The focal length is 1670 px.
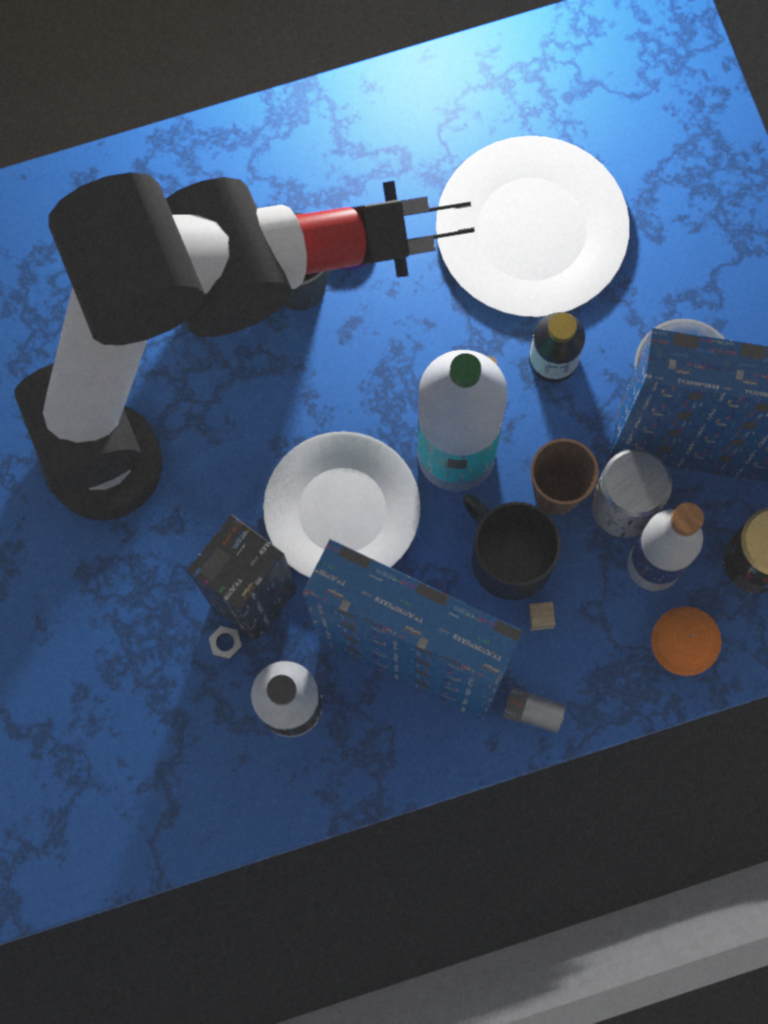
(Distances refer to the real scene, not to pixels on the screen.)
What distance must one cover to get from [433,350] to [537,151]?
0.883 feet

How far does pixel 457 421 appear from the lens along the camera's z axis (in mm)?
1631

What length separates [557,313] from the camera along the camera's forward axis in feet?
5.89

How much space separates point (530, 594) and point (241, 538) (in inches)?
13.92

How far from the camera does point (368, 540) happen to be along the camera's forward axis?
185.5 cm

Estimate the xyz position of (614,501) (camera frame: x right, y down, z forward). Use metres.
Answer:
(0.242, -0.011, 1.753)

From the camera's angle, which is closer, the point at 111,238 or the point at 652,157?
the point at 111,238

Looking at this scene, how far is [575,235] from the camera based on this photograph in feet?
6.34

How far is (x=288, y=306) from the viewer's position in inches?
75.30

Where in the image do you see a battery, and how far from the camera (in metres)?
[534,710], 1.781 metres

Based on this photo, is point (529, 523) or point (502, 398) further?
point (529, 523)

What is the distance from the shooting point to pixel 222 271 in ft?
4.79

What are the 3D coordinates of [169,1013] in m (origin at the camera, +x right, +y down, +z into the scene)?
(-0.320, 0.749, 2.493)

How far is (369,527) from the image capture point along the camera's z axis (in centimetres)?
185.9

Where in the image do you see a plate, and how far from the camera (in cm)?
(533, 226), 193.7 cm

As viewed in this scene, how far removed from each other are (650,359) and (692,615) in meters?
0.31

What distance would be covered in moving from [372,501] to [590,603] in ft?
0.88

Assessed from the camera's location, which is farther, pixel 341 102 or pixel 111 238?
pixel 341 102

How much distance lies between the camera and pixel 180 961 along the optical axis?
2.51 m
